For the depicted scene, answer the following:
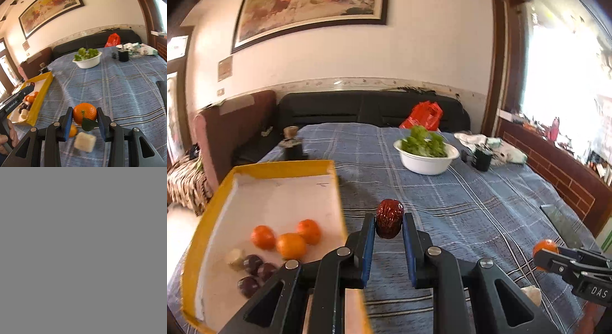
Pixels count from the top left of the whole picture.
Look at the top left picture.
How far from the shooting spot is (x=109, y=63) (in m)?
0.357

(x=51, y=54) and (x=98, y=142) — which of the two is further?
(x=51, y=54)

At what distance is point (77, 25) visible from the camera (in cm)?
134.6

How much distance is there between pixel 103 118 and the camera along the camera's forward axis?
0.087m

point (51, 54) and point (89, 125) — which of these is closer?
point (89, 125)

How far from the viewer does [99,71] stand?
0.328 m

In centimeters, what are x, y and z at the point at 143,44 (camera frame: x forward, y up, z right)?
(38.0, 27.8, 40.7)

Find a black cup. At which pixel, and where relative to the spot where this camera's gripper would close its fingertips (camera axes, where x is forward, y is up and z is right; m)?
(123, 55), offset (0.203, 0.184, 0.189)

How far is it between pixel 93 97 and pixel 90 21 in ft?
5.449

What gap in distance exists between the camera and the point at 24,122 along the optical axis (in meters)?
0.176

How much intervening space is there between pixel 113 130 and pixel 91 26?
68.97 inches

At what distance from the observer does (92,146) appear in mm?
108

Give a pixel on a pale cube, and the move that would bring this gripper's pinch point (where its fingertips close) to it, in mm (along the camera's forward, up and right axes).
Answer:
(85, 142), offset (-17, -57, 1)

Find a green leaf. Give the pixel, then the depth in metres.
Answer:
(88,124), 0.094 metres

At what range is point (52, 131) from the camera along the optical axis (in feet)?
0.204

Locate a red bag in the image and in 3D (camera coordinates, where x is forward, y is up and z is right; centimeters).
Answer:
(113,39), at (86.9, 57.6, 38.0)

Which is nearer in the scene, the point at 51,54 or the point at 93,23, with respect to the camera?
the point at 93,23

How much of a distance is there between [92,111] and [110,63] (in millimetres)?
304

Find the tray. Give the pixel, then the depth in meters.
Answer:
(44, 87), 0.320 meters

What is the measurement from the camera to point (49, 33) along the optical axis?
153.2cm

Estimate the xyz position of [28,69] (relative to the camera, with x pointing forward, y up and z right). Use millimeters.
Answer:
(1165, 266, -1003)

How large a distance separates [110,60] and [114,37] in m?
0.708
